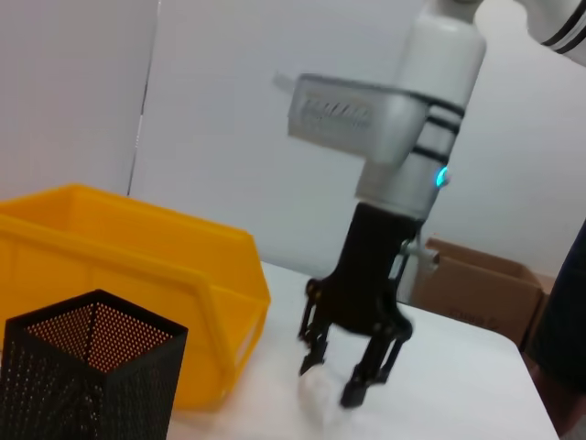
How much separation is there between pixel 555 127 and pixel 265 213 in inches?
87.40

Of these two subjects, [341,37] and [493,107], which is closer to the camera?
[341,37]

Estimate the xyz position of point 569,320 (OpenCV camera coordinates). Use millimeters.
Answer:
(604, 210, 1208)

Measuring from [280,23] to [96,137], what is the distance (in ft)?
0.99

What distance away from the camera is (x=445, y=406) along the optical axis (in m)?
0.55

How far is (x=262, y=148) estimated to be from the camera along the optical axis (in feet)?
2.77

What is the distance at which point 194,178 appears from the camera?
34.28 inches

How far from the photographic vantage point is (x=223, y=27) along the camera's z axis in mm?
815

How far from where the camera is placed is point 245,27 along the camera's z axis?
0.81 metres

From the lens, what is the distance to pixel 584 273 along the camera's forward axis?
1208mm

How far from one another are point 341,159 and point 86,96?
0.36 m

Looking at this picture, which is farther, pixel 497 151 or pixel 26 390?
pixel 497 151

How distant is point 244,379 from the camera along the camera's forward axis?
1.674 feet

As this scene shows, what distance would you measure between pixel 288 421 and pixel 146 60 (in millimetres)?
581

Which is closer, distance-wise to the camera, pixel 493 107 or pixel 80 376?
pixel 80 376

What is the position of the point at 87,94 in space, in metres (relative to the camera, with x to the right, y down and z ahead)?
(-0.244, -0.156, 0.687)

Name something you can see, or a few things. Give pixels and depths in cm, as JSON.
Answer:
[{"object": "cardboard box", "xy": [476, 285], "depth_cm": 257.0}]

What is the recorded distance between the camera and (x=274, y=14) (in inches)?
31.47
